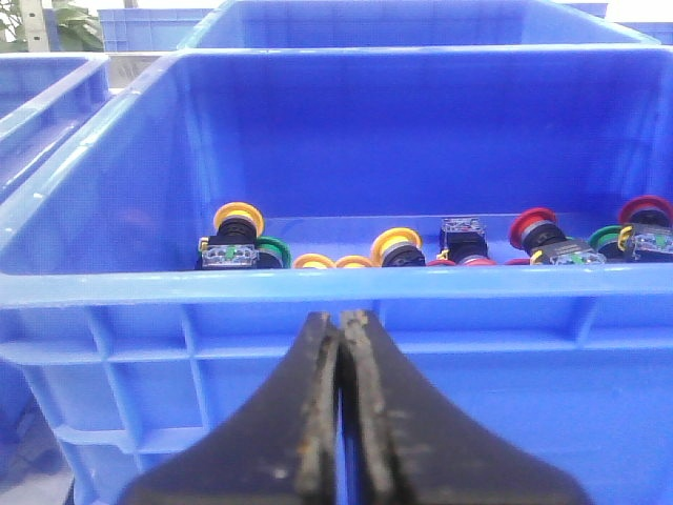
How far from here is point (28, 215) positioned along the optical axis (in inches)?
8.07

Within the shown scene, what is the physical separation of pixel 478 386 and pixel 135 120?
251mm

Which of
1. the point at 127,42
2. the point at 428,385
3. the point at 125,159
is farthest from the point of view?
the point at 127,42

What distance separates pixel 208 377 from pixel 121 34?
1.463 metres

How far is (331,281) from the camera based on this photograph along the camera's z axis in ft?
0.558

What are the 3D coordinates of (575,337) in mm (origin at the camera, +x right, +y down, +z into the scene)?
(84, 38, 183)

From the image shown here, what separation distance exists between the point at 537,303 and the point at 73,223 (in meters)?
0.203

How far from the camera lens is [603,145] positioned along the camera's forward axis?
0.480m

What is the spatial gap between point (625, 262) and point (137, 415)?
34.0cm

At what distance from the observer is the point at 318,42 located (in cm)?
74.8

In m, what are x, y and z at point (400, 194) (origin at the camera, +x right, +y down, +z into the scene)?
(0.061, -0.034, 0.502)

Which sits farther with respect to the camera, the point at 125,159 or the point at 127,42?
the point at 127,42

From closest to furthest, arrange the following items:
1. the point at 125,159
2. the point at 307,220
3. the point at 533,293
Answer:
the point at 533,293
the point at 125,159
the point at 307,220

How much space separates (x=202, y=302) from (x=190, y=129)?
30.3 centimetres

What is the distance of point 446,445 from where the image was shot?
7.2 cm

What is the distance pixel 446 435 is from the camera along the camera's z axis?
7.5 centimetres

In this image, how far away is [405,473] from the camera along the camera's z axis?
0.064 m

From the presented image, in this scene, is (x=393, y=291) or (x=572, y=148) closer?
(x=393, y=291)

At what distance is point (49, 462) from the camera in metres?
0.275

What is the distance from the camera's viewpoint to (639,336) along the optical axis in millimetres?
183

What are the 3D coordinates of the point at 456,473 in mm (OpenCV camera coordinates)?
(15, 30, 64)

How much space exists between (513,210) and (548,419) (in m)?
0.329

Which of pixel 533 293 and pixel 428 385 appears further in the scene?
pixel 533 293
